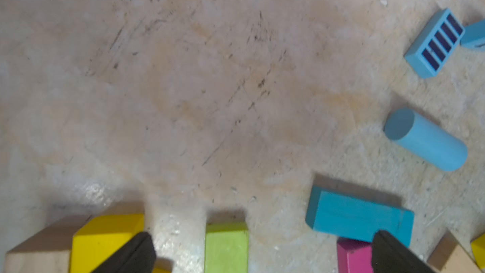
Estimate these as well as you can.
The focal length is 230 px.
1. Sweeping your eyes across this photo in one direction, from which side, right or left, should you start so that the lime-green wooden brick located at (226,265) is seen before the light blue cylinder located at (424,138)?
left
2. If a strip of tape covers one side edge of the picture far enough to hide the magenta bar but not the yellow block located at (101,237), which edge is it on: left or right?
right
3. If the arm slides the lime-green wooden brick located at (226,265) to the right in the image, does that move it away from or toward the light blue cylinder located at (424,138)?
toward
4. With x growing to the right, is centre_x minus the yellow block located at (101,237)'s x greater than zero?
yes
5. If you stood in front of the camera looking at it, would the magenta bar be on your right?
no
